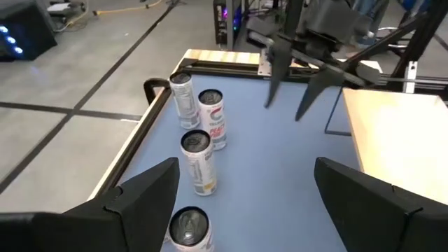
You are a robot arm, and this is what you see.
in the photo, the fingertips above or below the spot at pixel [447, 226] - above
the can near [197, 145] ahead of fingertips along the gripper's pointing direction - 29.7cm
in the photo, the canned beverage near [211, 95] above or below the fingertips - above
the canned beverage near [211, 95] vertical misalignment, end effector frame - down 5.2cm
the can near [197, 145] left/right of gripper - left
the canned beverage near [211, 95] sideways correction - left 4.7cm
